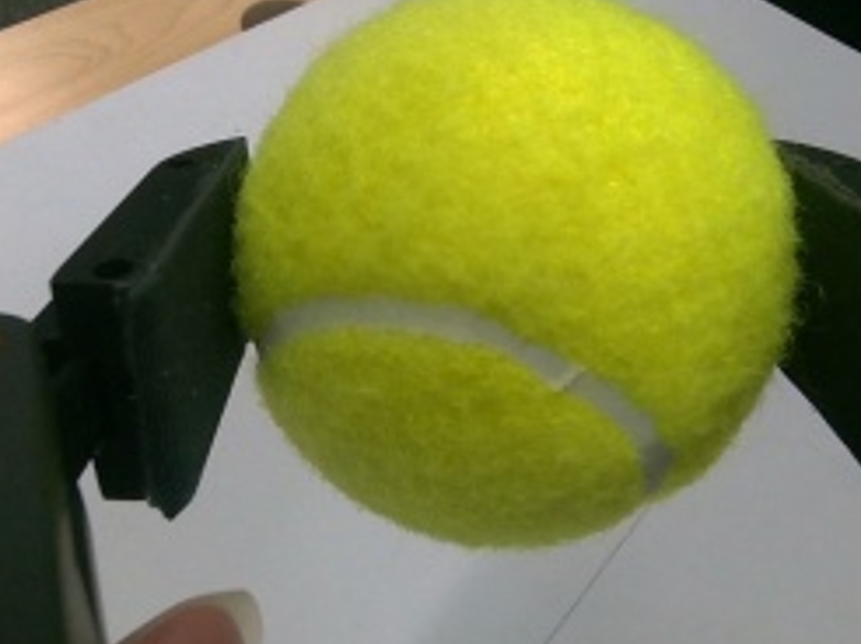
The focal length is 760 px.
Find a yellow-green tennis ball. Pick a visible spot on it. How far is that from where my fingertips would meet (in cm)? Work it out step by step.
Where the fingertips would meet: pixel (488, 226), depth: about 10.8 cm
Yellow-green tennis ball: pixel (519, 215), depth: about 6.0 cm
Ahead = object depth - fingertip depth = 6.0 - 10.8 = -4.8 cm
Right of the fingertips: about 0.0 cm
Down from the fingertips: about 0.1 cm
Total distance = sqrt(ahead^2 + right^2 + down^2) = sqrt((-4.8)^2 + 0.0^2 + 0.1^2) = 4.8 cm
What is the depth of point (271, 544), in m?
0.24
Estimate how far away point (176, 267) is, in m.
0.08
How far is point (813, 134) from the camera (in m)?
0.43
